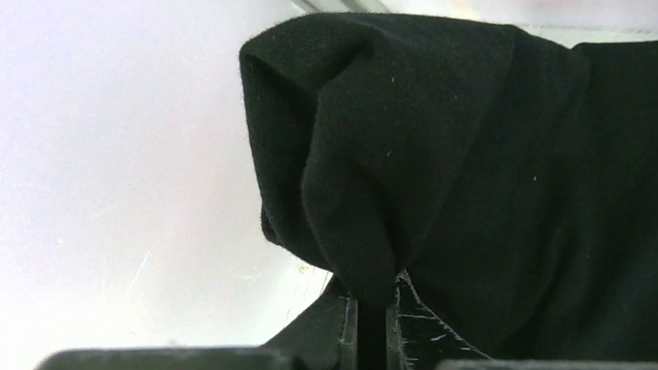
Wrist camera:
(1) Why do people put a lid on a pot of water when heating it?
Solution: A lid traps heat, so the water boils sooner.
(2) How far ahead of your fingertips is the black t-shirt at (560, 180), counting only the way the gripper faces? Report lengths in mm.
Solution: About 37 millimetres.
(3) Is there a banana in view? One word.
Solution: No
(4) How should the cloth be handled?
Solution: Pinch it firmly by an edge and lift slowly so it doesn't bunch up or slip.
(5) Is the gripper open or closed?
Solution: The gripper looks closed, with its fingers together at the bottom of the view.
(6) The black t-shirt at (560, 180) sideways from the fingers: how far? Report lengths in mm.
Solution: Right 72 millimetres.
